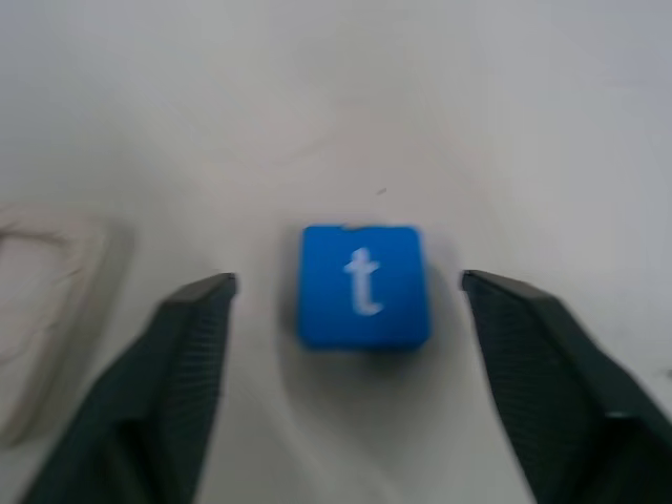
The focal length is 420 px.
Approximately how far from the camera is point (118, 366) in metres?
0.063

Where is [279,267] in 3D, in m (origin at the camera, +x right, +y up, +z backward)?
(-0.014, -0.004, -0.114)

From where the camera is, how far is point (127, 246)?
0.116 m

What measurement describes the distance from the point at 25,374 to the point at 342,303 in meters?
0.080

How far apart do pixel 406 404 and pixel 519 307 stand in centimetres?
3.9

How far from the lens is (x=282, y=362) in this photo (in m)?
0.104

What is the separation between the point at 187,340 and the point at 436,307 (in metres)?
0.066

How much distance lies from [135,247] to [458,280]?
3.52 inches

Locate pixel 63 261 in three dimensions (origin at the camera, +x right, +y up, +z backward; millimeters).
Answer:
(-74, -3, -114)

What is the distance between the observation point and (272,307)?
4.32 inches

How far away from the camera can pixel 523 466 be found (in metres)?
0.074

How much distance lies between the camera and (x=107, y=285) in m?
0.111

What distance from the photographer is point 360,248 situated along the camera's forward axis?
0.107 m

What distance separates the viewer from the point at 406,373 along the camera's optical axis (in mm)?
103

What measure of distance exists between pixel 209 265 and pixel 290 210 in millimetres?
28

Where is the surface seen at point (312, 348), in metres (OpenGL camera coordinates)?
(-0.004, -0.023, -0.099)

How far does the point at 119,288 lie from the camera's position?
0.110 metres

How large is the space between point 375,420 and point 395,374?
0.040 ft
